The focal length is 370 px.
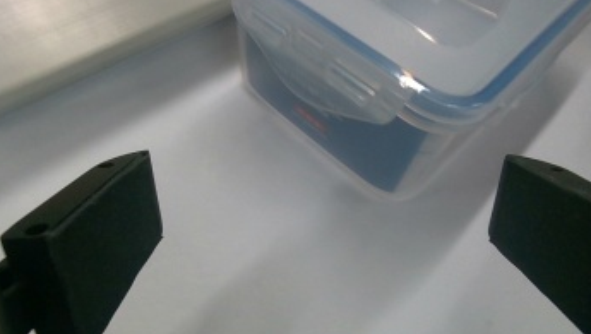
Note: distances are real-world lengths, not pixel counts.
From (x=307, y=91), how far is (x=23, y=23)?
16.0 cm

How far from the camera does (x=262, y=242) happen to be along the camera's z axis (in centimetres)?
15.6

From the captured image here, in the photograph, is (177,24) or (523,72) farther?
(177,24)

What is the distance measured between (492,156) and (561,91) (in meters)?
0.083

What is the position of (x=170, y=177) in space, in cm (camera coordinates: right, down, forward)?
(-5.7, 0.5, 17.0)

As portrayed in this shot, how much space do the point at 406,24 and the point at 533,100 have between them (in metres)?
0.136

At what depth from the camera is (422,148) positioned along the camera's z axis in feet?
0.453

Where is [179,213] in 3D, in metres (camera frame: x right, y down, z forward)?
(-0.050, 0.020, 0.160)

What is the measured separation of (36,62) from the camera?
18.3 cm

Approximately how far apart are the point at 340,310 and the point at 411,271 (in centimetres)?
3.6

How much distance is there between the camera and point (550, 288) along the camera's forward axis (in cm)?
7.8

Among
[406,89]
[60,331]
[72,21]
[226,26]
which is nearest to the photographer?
[60,331]

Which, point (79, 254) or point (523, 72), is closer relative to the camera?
point (79, 254)

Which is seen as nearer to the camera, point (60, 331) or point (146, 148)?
point (60, 331)

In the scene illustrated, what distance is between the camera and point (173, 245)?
151mm

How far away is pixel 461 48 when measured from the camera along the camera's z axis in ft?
0.429

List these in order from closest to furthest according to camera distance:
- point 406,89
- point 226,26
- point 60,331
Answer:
1. point 60,331
2. point 406,89
3. point 226,26

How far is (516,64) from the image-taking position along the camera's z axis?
0.129 m

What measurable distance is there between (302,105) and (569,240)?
0.124m

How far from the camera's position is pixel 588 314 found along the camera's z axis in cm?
6.9

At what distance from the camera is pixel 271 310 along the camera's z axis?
140 millimetres

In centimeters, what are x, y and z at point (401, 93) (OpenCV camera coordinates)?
(3.4, -2.4, 12.0)

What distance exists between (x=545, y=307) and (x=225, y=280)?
132 mm
